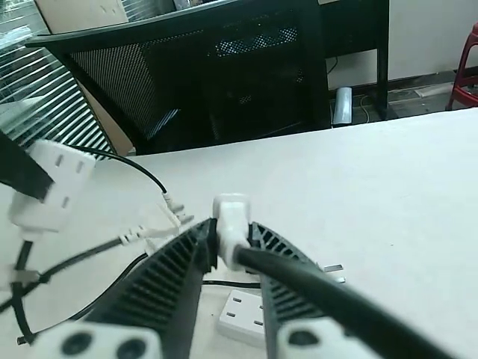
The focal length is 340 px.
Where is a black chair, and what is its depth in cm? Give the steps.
Pixel: (223, 75)
Edge pixels: (90, 92), (324, 57)
Span in the image = √((324 − 90)² + (92 − 57)²) = 237 px
Physical span ≈ 43.4 cm
Distance from the camera = focal length × physical span / span in the image = 340 × 43.4 / 237 = 62.3 cm
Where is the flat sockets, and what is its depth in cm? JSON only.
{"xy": [243, 310], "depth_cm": 25.2}
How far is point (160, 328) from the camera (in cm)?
8.0
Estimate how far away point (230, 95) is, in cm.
62.3
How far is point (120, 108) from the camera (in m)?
0.678
